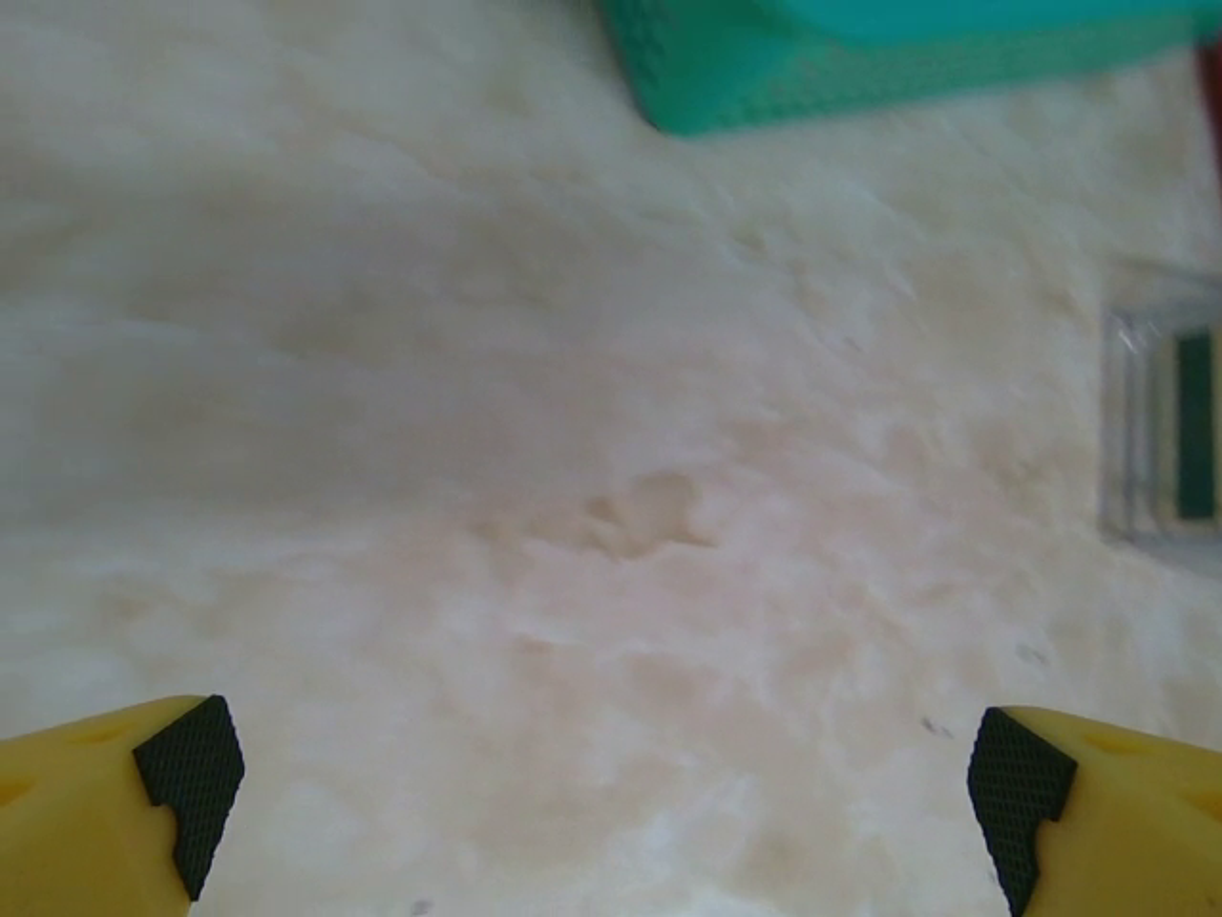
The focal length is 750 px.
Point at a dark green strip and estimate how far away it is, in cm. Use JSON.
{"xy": [1194, 449], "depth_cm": 31.6}
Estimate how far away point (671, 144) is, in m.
0.270
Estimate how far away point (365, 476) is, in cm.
21.4
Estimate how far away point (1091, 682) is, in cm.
28.9
